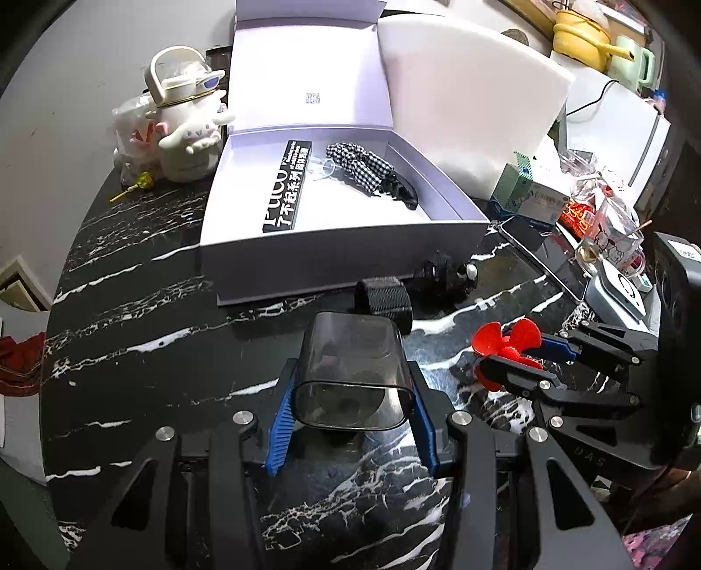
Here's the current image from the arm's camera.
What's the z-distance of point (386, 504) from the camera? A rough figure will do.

12 cm

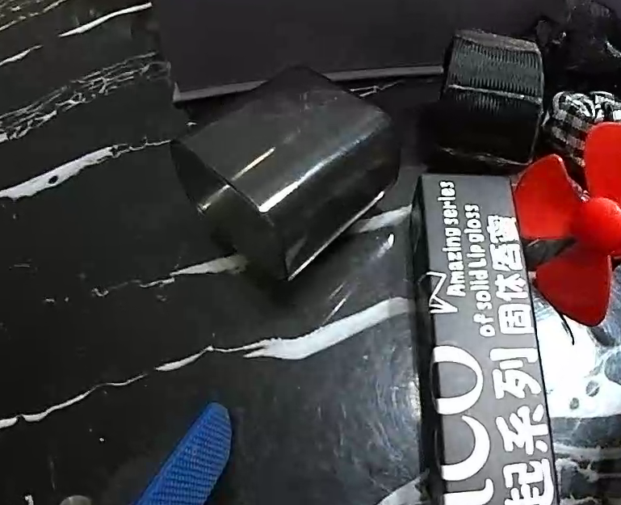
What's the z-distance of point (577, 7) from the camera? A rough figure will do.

13 cm

